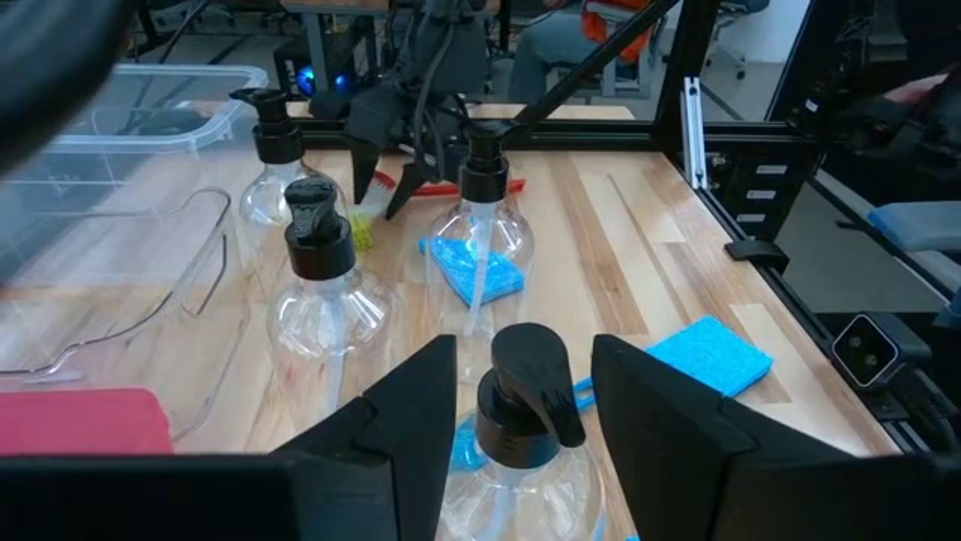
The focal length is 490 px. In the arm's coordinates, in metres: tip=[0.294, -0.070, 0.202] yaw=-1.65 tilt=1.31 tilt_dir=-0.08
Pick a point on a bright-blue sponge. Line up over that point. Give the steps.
Bright-blue sponge: pixel (706, 350)
Where the gripper would land: (526, 389)
Offset right in the image ≈ 0.163 m
Offset up in the image ≈ 0.200 m
Image right, in the arm's axes = (cos(yaw), sin(yaw)) = (cos(-1.65), sin(-1.65)) = (-0.079, -0.997)
Image up, in the arm's axes = (-sin(yaw), cos(yaw)) = (0.997, -0.079)
Move = offset right · image right + offset up · image up = 0.163 · (-0.079, -0.997) + 0.200 · (0.997, -0.079) = (0.187, -0.178) m
Goal = tip + move = (0.294, -0.070) + (0.187, -0.178) = (0.481, -0.248) m
Distance to move = √(0.187² + (-0.178)²) = 0.258 m
Lined up before the move (within 0.02 m)? 0.258 ≥ 0.02, so no
